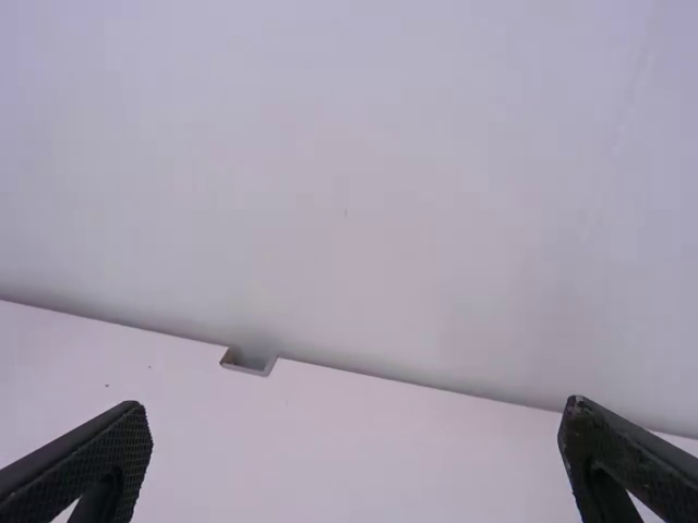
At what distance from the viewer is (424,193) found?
1.274 ft

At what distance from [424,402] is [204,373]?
260mm

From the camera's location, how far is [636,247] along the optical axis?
1.197 feet

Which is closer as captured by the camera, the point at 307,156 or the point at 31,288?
the point at 307,156

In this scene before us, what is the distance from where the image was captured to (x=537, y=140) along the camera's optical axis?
34.1cm

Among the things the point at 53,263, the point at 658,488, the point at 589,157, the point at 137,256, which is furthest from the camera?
the point at 53,263

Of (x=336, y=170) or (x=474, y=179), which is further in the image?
(x=336, y=170)

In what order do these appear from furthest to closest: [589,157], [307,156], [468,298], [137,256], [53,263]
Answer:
[53,263] → [137,256] → [468,298] → [307,156] → [589,157]

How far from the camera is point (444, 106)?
34.6 cm

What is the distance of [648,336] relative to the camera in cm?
40.6

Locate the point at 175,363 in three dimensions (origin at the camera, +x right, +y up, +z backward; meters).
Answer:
(-0.213, -0.118, -0.519)

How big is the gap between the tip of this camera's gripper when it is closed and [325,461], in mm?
360

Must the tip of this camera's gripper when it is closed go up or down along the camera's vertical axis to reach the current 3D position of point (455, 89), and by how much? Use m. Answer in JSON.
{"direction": "up", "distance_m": 0.175}

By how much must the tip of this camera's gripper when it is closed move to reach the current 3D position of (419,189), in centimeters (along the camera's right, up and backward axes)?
(6.2, 10.5, -29.2)

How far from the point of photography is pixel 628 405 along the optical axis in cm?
45.7

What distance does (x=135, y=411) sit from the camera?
9.0 cm

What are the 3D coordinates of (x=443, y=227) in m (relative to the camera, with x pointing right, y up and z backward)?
(0.087, 0.037, -0.401)

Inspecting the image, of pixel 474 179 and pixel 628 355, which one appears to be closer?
pixel 474 179

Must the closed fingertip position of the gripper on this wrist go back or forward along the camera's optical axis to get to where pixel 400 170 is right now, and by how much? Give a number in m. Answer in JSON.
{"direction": "forward", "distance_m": 0.288}

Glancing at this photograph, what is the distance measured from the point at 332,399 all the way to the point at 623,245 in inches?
12.81

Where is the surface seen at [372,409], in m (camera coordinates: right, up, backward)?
(0.024, -0.156, -0.467)

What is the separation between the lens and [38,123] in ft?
1.503

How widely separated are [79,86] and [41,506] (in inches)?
18.72

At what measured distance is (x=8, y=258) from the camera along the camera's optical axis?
1.956ft

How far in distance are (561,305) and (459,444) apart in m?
0.172

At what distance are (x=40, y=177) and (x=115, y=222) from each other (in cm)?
9.9

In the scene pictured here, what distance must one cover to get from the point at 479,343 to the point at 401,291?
0.104 meters
